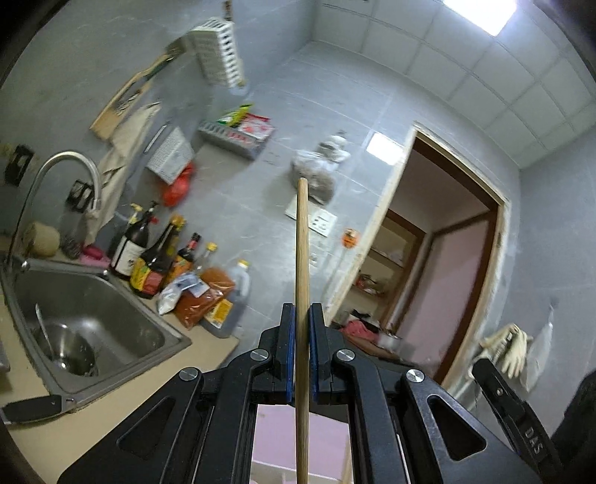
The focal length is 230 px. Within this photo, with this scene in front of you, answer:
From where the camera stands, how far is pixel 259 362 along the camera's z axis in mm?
75

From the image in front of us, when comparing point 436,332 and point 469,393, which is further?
point 436,332

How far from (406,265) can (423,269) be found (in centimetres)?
19.6

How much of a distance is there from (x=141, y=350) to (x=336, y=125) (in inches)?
41.85

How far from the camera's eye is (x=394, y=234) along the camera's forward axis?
224.2 cm

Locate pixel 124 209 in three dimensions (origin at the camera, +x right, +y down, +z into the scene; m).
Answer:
(-0.567, -0.137, 0.577)

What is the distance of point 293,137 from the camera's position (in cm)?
85.1

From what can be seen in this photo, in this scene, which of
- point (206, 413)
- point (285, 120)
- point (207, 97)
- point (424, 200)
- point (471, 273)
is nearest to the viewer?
point (206, 413)

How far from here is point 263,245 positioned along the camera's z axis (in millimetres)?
784

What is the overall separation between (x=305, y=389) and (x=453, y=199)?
221.2 centimetres

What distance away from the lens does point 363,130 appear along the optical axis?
2.878 ft

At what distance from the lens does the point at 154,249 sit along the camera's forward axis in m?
0.565

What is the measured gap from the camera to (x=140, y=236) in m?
0.572

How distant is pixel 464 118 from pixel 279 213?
127.8 cm

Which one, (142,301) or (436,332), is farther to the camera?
(436,332)

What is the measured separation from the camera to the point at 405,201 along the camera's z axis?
2142 millimetres

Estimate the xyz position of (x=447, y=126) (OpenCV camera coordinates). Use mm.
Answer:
(814, -687, 923)

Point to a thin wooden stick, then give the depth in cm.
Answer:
(303,261), 13.8 cm
